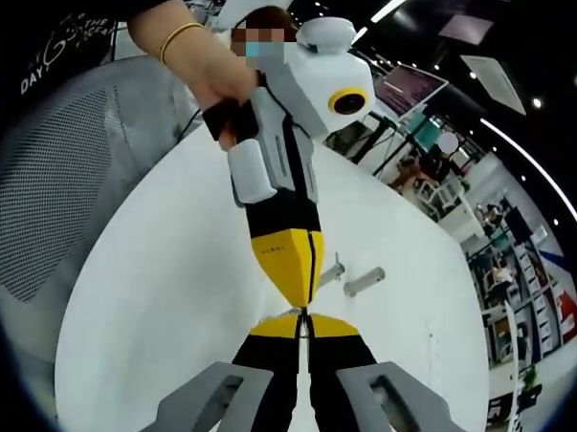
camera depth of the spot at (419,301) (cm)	33.9
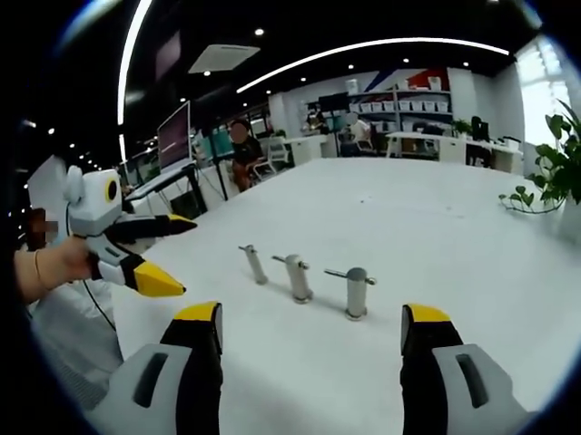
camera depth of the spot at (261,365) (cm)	15.2
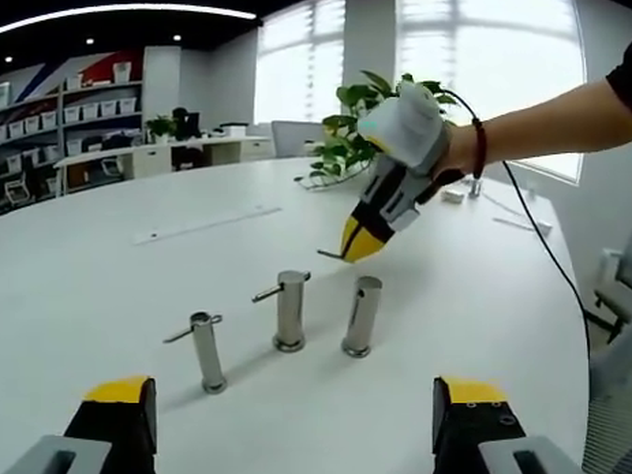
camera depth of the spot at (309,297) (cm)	29.6
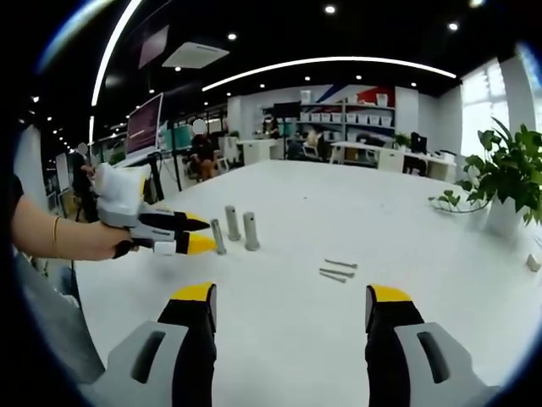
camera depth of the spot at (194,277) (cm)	23.3
